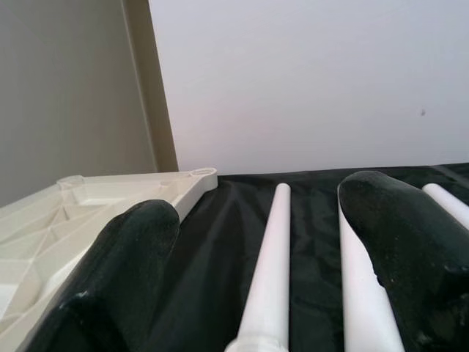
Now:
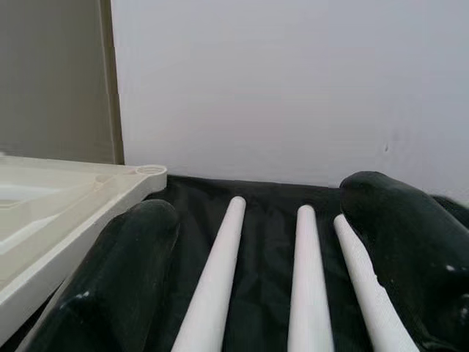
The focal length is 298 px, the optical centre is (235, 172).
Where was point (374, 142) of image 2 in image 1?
[398, 121]
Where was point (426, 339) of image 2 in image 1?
on the gripper
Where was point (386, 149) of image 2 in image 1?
[411, 126]
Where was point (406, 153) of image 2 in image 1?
[430, 126]
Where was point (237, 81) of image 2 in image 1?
[266, 86]
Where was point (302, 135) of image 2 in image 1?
[330, 124]
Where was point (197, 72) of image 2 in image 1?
[231, 84]
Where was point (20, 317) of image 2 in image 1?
hidden
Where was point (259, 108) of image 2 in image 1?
[288, 106]
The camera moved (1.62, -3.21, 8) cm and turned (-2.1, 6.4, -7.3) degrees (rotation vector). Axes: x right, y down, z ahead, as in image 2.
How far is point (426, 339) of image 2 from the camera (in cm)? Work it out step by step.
Match in image 1: it moves with the camera, so can't triangulate
Estimated depth ≈ 6.3 cm
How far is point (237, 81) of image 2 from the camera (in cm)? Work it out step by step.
Match in image 1: (266, 86)
Lens distortion: small
Corrected for the turn = (266, 86) rotated by (2.1, -6.4, 7.3) degrees = (244, 77)
Disparity in x = 244 - 237 = 7 px, too small to triangulate
Estimated depth ≈ 53.8 cm
